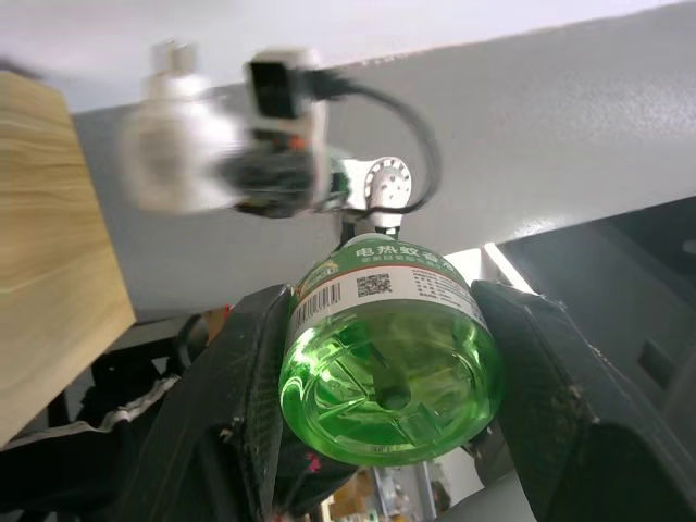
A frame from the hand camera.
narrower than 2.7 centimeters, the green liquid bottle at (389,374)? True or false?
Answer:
false
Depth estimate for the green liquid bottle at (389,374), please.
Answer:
The green liquid bottle at (389,374) sits about 7.8 centimeters away.
